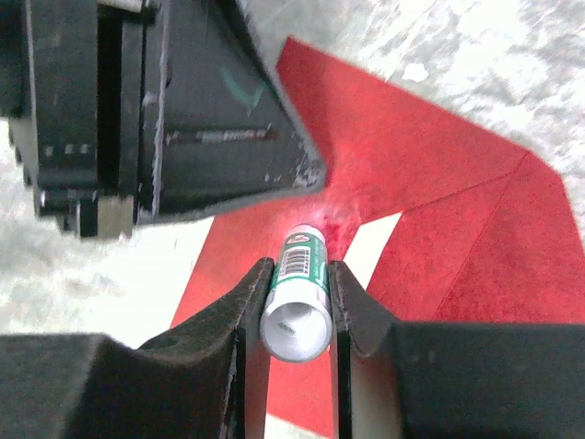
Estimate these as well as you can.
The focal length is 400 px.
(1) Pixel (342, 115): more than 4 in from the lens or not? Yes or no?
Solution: yes
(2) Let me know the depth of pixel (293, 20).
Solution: 16.1 cm
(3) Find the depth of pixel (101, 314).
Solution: 20.1 cm
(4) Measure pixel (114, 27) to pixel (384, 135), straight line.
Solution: 10.9 cm
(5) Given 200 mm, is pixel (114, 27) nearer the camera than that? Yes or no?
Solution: yes
